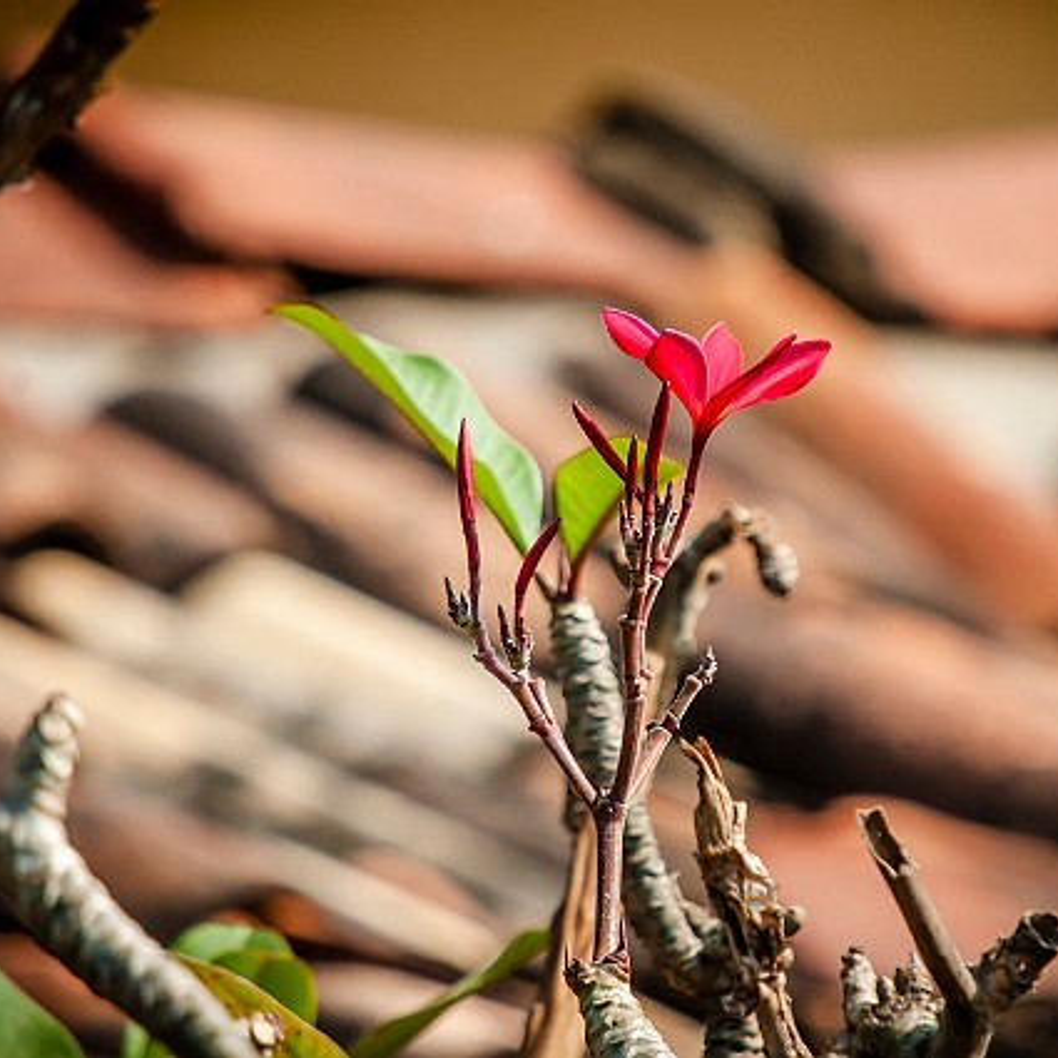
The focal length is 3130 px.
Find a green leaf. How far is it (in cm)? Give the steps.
Pixel: (441, 416)
Edges: (285, 304), (538, 509)
Span in pixels = sqrt((538 - 285)**2 + (509 - 304)**2) = 326 px
Physical span ~ 12.0 cm
Distance from the camera = focal length * physical span / span in pixels = 3130 * 12.0 / 326 = 115.2 cm
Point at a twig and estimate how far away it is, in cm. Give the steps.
Pixel: (919, 912)
Edges: (867, 812), (969, 1009)
Span in pixels = sqrt((969 - 867)**2 + (1009 - 812)**2) = 222 px
Physical span ~ 7.3 cm
Distance from the camera = focal length * physical span / span in pixels = 3130 * 7.3 / 222 = 102.9 cm
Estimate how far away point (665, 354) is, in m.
1.031
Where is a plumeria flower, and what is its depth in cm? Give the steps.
Pixel: (715, 367)
Edges: (613, 342), (805, 384)
Span in pixels = sqrt((805 - 613)**2 + (384 - 342)**2) = 197 px
Physical span ~ 6.5 cm
Distance from the camera = focal length * physical span / span in pixels = 3130 * 6.5 / 197 = 103.3 cm
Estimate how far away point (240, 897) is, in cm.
165.3
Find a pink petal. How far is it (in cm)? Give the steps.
Pixel: (767, 379)
Edges: (698, 424), (827, 342)
Span in pixels = sqrt((827 - 698)**2 + (424 - 342)**2) = 153 px
Physical span ~ 5.1 cm
Distance from the camera = focal length * physical span / span in pixels = 3130 * 5.1 / 153 = 104.3 cm
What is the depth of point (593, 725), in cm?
114.1
